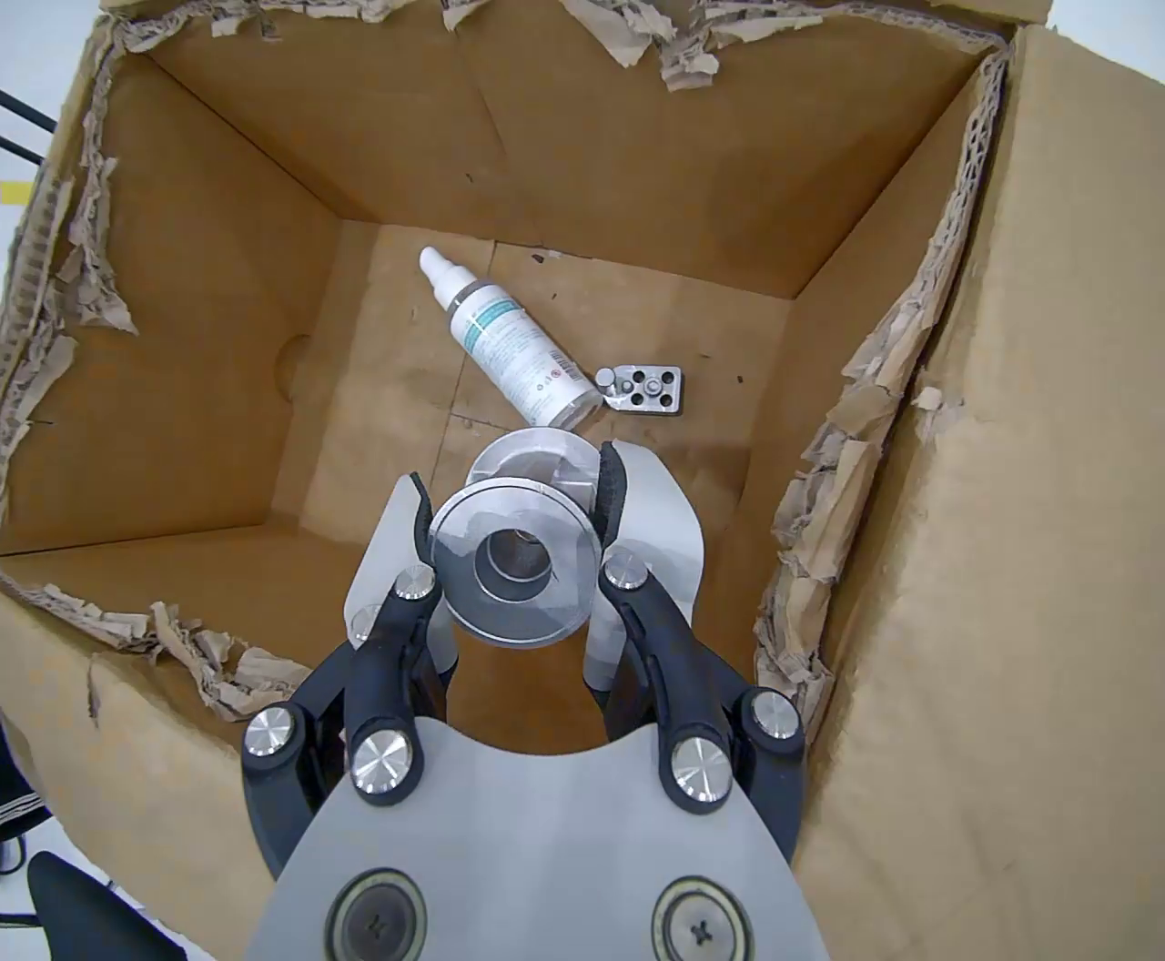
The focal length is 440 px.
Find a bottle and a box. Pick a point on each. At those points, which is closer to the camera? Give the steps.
Bottle: at (508, 353), depth: about 23.2 cm
Box: at (637, 180), depth: about 17.5 cm
Depths: 17.5 < 23.2
Closer: box
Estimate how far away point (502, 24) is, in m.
0.120
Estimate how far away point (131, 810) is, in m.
0.126
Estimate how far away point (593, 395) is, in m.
0.231
